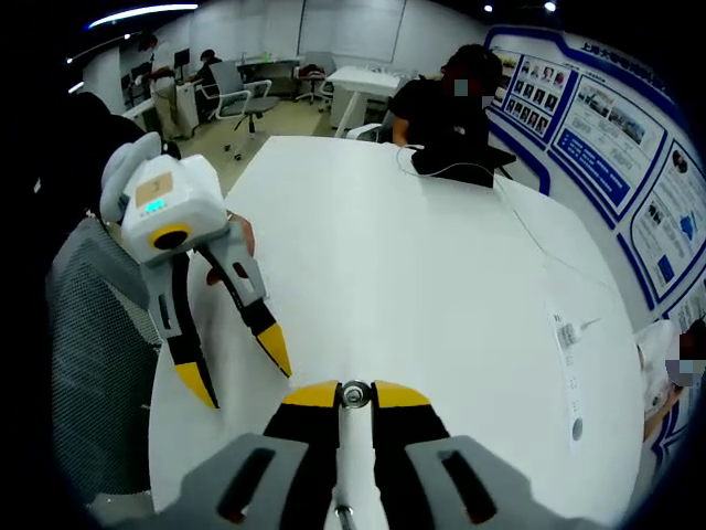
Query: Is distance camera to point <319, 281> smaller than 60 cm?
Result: yep
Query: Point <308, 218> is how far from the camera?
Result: Approximately 33 cm.
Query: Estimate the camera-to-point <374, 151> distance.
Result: Looks like 50 cm.
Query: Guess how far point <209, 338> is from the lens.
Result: Point <209, 338> sits about 21 cm away.
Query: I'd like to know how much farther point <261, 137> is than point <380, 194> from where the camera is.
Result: Around 163 cm, I think.
